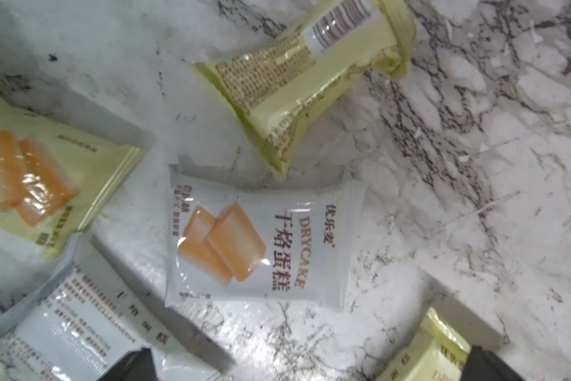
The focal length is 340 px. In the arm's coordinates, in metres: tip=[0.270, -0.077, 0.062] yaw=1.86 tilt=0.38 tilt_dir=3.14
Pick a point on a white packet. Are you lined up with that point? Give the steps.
White packet: pixel (268, 243)
Where the gripper would land: (292, 297)
Offset right in the image ≈ -0.010 m
Offset up in the image ≈ 0.021 m
Image right, in the arm's axes = (cos(yaw), sin(yaw)) = (cos(1.86), sin(1.86)) = (-0.285, 0.958)
Image up, in the arm's axes = (-sin(yaw), cos(yaw)) = (-0.958, -0.285)
Move = offset right · image right + offset up · image up = -0.010 · (-0.285, 0.958) + 0.021 · (-0.958, -0.285) = (-0.017, -0.016) m
Target = tip + move = (0.270, -0.077) + (-0.017, -0.016) = (0.253, -0.093) m
Distance to move = √((-0.017)² + (-0.016)²) = 0.023 m
Lined up (within 0.02 m)? 0.023 ≥ 0.02, so no
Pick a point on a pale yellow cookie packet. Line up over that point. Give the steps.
Pale yellow cookie packet: pixel (281, 83)
Where the gripper would land: (292, 297)
Offset right in the image ≈ -0.004 m
Offset up in the image ≈ 0.077 m
Image right, in the arm's axes = (cos(yaw), sin(yaw)) = (cos(1.86), sin(1.86)) = (-0.285, 0.958)
Image up, in the arm's axes = (-sin(yaw), cos(yaw)) = (-0.958, -0.285)
Move = offset right · image right + offset up · image up = -0.004 · (-0.285, 0.958) + 0.077 · (-0.958, -0.285) = (-0.073, -0.026) m
Target = tip + move = (0.270, -0.077) + (-0.073, -0.026) = (0.197, -0.103) m
Distance to move = √((-0.073)² + (-0.026)²) = 0.077 m
Lined up before the move (within 0.02 m)? 0.077 ≥ 0.02, so no
